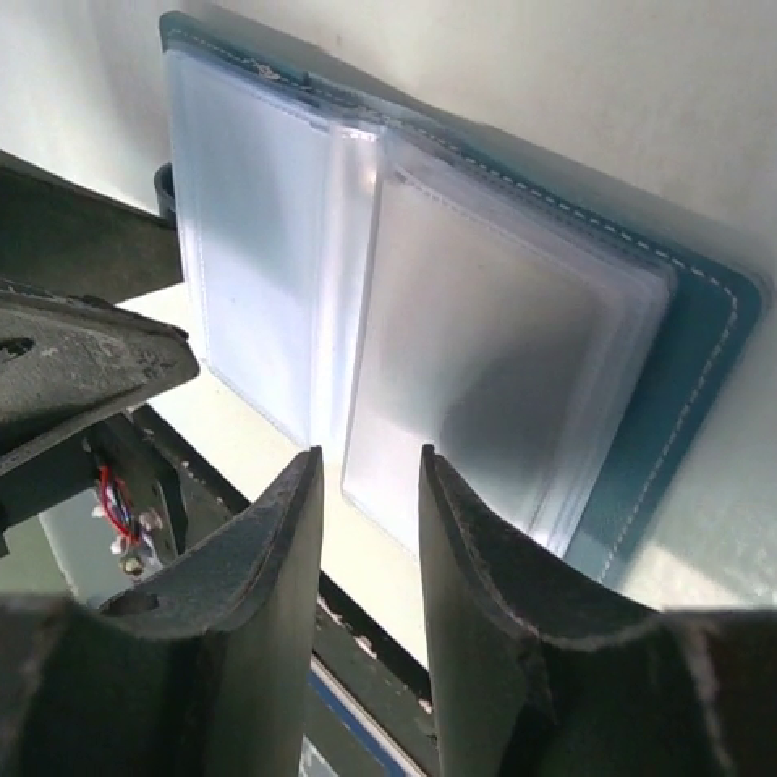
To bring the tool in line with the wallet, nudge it right.
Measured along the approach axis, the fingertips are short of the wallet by 1.7 centimeters.
